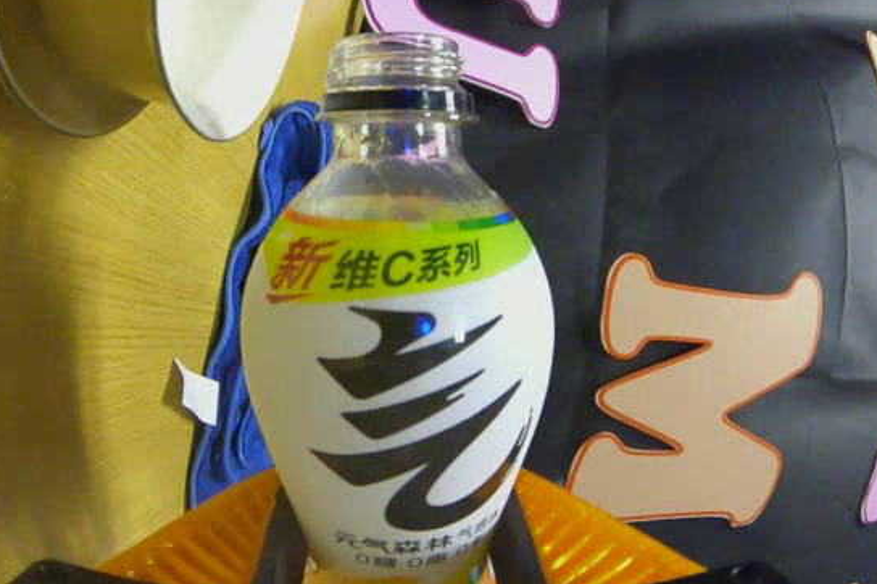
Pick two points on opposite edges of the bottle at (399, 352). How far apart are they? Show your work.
True span ~ 5.9 cm
Edge pixels: (242, 352), (550, 352)
Span in pixels = 550 - 242 = 308 px
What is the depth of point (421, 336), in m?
0.084
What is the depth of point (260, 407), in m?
0.098
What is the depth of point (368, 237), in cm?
8.9
